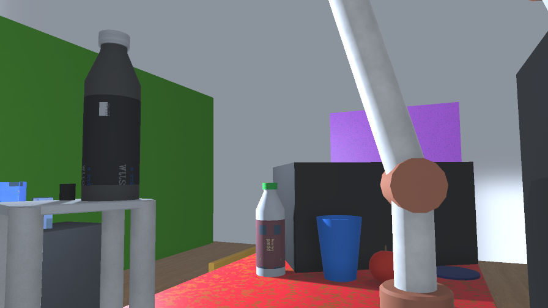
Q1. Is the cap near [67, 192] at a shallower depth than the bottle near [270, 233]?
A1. Yes.

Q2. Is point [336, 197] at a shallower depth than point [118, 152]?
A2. No.

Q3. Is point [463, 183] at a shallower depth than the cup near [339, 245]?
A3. No.

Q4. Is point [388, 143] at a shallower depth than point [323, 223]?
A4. Yes.

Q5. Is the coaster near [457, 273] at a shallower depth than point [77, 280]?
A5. Yes.

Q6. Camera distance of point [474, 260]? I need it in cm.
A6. 78 centimeters.

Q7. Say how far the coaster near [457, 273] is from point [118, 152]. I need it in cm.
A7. 64 centimeters.

